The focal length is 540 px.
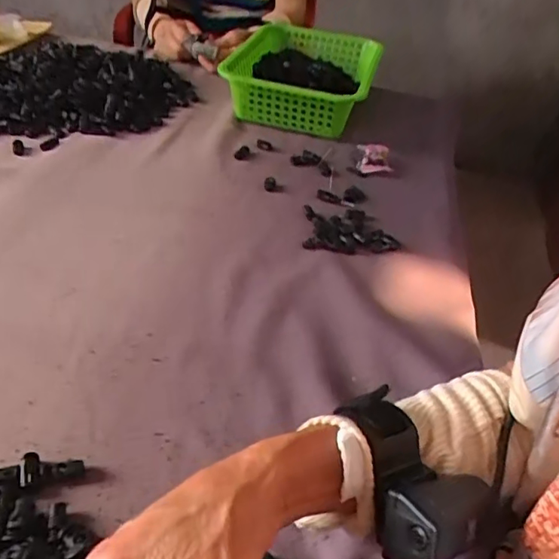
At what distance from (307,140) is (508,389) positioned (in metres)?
0.543

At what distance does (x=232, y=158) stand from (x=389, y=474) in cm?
55.2

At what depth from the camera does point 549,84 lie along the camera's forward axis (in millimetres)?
1599

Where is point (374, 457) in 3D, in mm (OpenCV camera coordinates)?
(49, 92, 278)

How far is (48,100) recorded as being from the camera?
2.451ft

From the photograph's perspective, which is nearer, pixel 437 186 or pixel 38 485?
pixel 38 485

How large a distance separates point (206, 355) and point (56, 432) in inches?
5.17

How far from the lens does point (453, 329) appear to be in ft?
1.754

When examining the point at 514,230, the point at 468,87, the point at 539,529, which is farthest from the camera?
the point at 514,230

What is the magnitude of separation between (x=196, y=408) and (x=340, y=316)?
0.544ft

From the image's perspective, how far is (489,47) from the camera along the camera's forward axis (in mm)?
1495

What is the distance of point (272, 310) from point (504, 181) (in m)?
1.230

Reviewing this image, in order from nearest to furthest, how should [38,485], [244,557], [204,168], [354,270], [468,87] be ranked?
[244,557], [38,485], [354,270], [204,168], [468,87]

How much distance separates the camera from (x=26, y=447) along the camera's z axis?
388mm

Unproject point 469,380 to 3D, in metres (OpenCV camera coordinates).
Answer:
(0.125, 0.066, 0.353)

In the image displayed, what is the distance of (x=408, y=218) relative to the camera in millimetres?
694

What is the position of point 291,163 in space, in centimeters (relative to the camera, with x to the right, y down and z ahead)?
(1.6, -16.1, 75.3)

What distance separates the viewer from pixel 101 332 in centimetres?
48.4

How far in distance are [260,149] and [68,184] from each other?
0.879ft

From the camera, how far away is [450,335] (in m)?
0.523

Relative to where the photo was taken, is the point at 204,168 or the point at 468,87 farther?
the point at 468,87

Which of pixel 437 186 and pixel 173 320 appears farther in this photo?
pixel 437 186

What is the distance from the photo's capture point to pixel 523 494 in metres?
0.335
